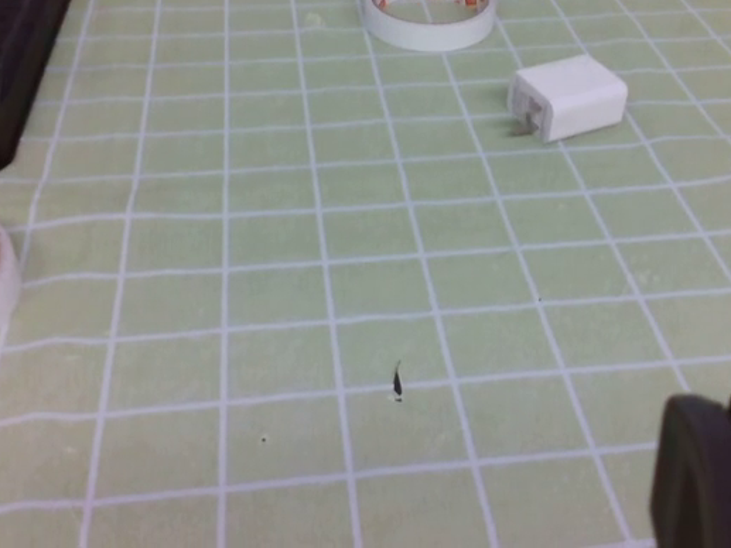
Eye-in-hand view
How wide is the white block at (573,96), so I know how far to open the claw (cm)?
4.7
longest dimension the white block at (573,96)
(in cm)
6.7
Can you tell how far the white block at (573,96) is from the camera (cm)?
48.7
